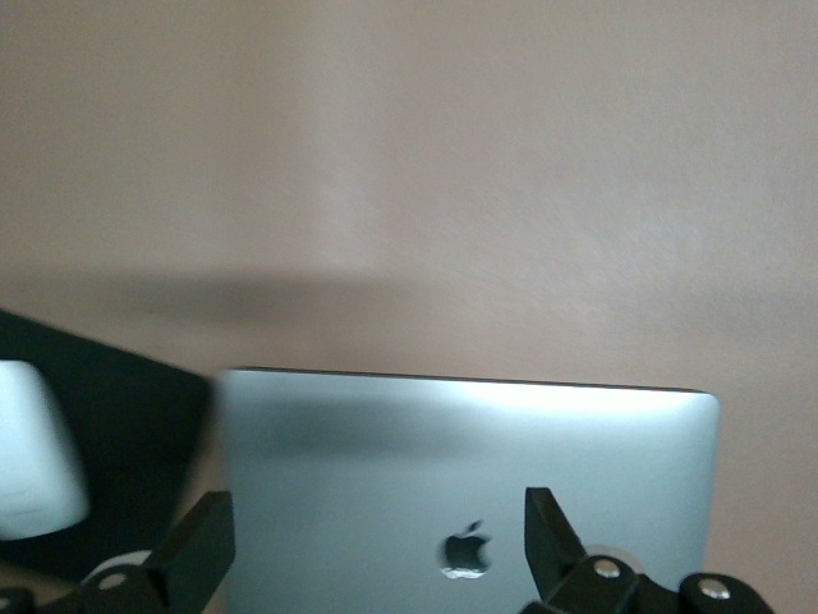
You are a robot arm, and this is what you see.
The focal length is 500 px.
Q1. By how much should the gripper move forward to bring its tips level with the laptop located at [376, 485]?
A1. Still 5.6 in.

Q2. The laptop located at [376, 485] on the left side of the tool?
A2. yes

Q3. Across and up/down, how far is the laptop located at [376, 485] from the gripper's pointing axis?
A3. It's 0.5 in to the left and 2.3 in down.

